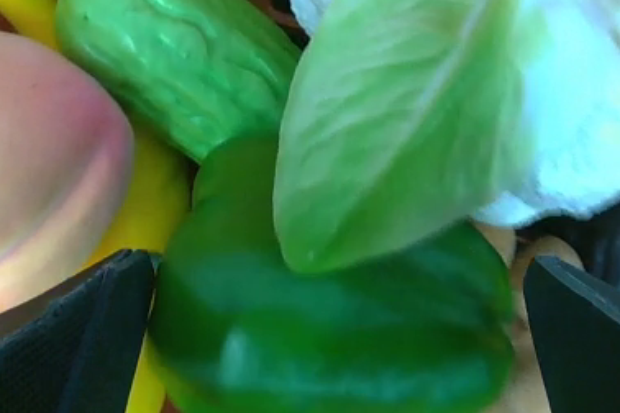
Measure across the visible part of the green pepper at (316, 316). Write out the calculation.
True size ≈ 8.2 cm
Edge pixels: (167, 249), (496, 398)
Apparent size = sqrt((496 - 167)^2 + (398 - 249)^2) = 361 px
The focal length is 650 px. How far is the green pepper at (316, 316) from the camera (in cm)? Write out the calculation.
Distance = focal length * true size / apparent size = 650 * 8.2 / 361 = 14.8 cm
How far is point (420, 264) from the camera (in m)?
0.146
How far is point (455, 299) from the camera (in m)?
0.146
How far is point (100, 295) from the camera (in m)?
0.120
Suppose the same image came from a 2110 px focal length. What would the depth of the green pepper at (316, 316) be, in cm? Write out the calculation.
Distance = focal length * true size / apparent size = 2110 * 8.2 / 361 = 47.9 cm
